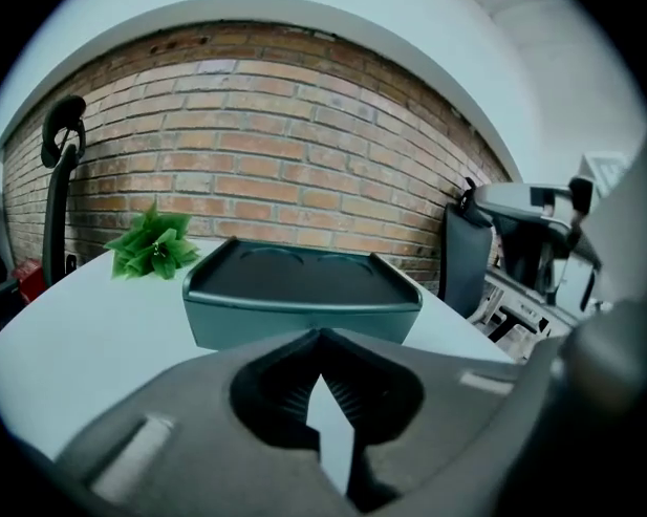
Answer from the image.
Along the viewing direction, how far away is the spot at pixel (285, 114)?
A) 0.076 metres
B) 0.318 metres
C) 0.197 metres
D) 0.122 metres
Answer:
B
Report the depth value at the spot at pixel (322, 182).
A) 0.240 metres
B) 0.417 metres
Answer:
B
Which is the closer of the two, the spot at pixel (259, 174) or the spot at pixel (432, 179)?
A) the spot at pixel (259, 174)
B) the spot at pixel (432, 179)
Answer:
A
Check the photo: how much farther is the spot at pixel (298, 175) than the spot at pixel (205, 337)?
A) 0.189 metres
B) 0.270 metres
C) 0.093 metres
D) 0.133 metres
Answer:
B
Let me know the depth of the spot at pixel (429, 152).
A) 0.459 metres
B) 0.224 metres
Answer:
A
